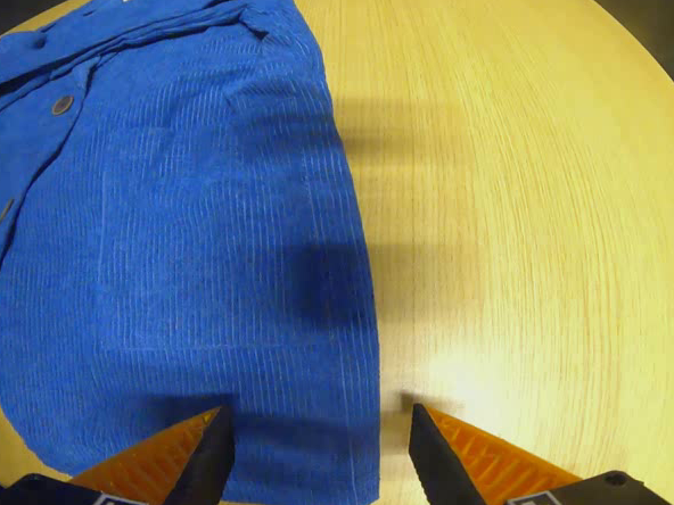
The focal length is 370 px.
Operator: The table seen at 561,204 — depth?
(a) 0.18 m
(b) 0.09 m
Robot: a
Operator: Pixel 230,205 — depth?
(a) 0.17 m
(b) 0.25 m
Robot: a
Operator: Pixel 220,43 — depth?
(a) 0.41 m
(b) 0.22 m
Robot: b
Operator: Pixel 391,140 — depth?
(a) 0.11 m
(b) 0.19 m
Robot: b
Operator: Pixel 294,251 — depth?
(a) 0.16 m
(b) 0.29 m
Robot: a
